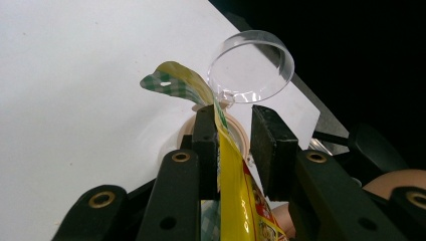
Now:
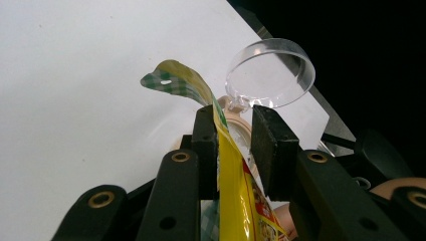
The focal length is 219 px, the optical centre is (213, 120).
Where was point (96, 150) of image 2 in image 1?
[84, 153]
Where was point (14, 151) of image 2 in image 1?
out of view
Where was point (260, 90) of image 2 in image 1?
[243, 84]
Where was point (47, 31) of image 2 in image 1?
[32, 39]
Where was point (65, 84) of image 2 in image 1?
[51, 90]
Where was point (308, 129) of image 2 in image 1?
[299, 124]
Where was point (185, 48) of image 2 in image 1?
[172, 51]
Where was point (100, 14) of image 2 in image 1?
[86, 21]
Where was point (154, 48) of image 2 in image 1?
[140, 52]
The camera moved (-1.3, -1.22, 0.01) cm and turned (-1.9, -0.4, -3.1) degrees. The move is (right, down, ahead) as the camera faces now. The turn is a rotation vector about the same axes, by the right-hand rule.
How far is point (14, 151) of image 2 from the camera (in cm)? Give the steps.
In image 1: out of view, so can't triangulate
Depth by eye ≈ 21.1 cm
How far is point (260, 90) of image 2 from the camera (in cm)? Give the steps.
In image 1: (243, 84)
Lens distortion: small
Corrected for the turn = (243, 84) rotated by (1.9, 0.4, 3.1) degrees = (247, 78)
Disparity in x = 247 − 260 = -13 px
Pixels from centre = 247 − 213 = 34 px
Depth = (focal length × move right − pixels from centre × move ahead) / disparity = (219 × (-1.3) − 34 × 0.01) / (-13) = (-284.7 − 0.34) / (-13) = -285.04 / (-13) = 21.9 cm
